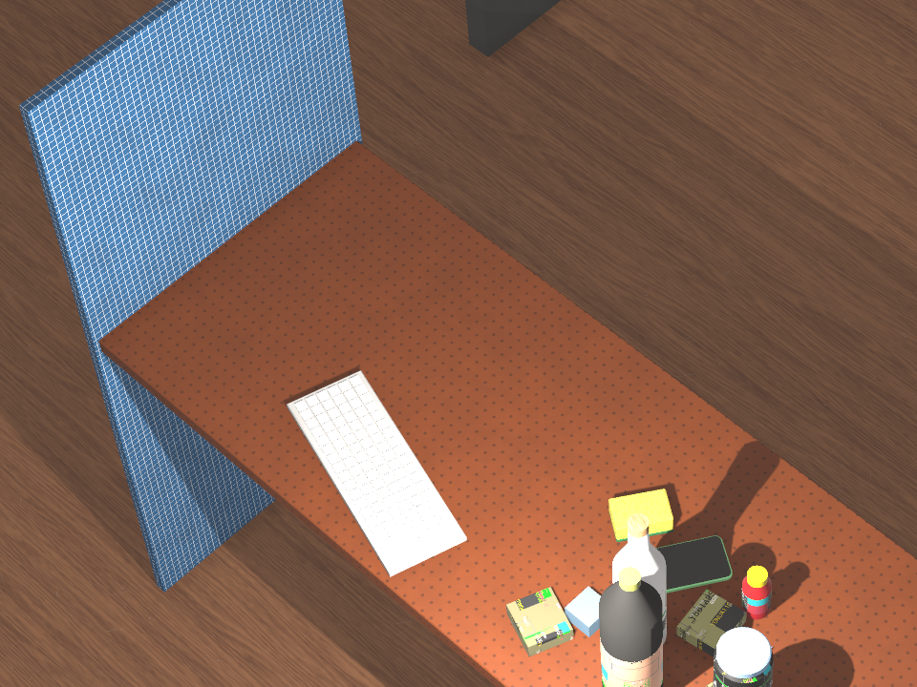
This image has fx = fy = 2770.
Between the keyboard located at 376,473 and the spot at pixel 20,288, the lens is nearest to the keyboard located at 376,473.
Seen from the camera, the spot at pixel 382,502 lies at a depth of 4.2 m.
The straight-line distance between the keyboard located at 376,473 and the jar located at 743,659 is 0.7 m.
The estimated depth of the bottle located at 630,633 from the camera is 3.8 m.
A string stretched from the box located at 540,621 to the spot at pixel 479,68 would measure 2.0 m.
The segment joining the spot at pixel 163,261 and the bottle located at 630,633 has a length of 1.1 m.
